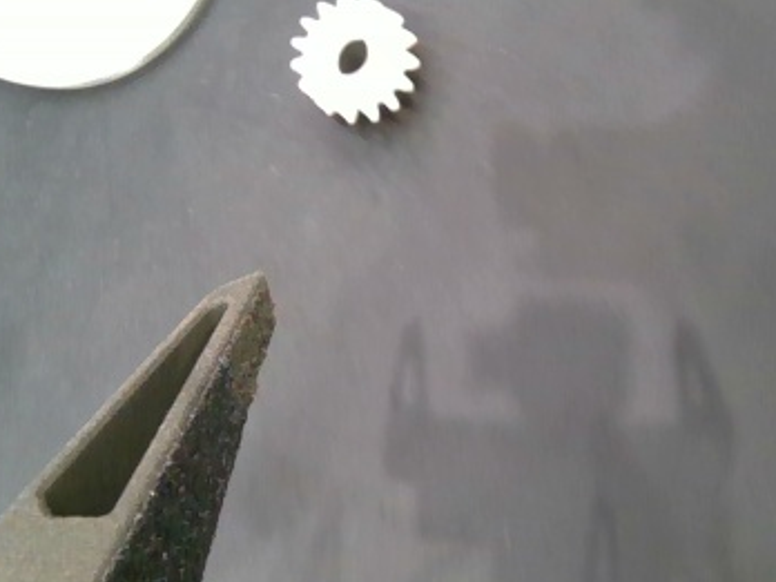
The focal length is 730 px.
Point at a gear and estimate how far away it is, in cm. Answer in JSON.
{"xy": [357, 61], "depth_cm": 26.9}
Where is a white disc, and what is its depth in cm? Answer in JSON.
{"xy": [59, 27], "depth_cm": 28.4}
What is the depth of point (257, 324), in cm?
11.7
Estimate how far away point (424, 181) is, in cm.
27.9
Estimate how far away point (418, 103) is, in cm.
27.9
